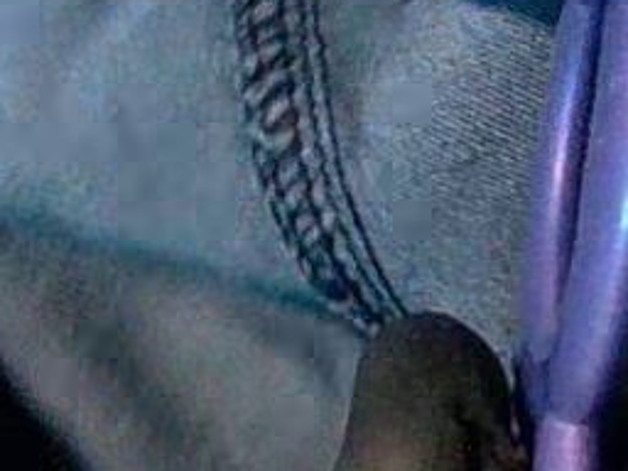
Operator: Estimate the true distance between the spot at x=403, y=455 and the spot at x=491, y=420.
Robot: A straight line from the spot at x=403, y=455 to the spot at x=491, y=420 would be 0.8 centimetres long.
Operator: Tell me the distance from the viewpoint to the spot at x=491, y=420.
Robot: The camera's distance to the spot at x=491, y=420 comes out to 7.0 centimetres.
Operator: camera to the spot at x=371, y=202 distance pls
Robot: The camera is separated from the spot at x=371, y=202 by 11.7 centimetres.
